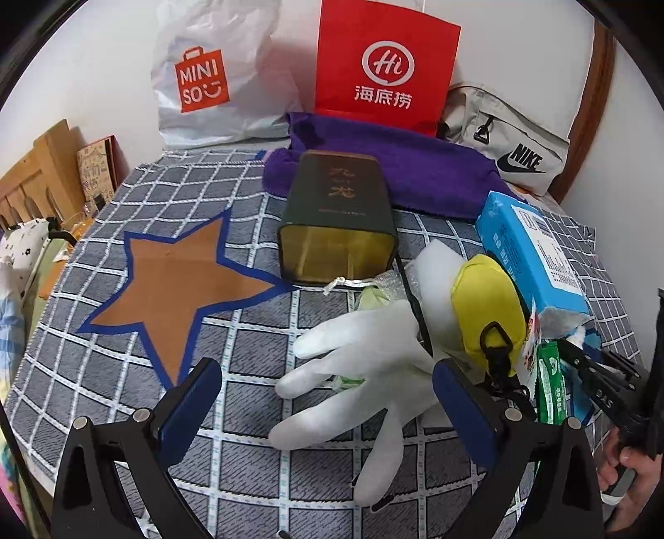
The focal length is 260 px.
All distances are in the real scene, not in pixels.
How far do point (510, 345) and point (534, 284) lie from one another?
111 millimetres

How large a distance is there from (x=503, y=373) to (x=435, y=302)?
61 mm

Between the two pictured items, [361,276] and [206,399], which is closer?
[206,399]

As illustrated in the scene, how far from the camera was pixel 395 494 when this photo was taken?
115 millimetres

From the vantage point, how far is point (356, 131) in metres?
0.37

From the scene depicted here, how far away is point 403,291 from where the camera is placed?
15.9cm

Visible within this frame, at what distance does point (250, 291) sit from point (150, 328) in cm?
8.9

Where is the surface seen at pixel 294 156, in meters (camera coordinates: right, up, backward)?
(-0.038, 0.153, -0.265)

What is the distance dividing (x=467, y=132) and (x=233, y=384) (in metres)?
0.54

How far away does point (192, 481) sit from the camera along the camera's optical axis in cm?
10.6

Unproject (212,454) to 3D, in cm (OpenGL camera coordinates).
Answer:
(-7.0, -10.1, -12.0)

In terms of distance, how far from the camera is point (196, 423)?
0.08 meters

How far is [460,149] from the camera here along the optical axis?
37.5 centimetres

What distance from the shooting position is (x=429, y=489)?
0.12 meters

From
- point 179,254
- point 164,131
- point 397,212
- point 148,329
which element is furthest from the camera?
point 164,131

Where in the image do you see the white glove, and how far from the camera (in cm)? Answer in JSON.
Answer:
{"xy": [365, 373], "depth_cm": 11.5}

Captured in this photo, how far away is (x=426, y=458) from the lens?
130 mm

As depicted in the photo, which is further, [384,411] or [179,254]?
[179,254]
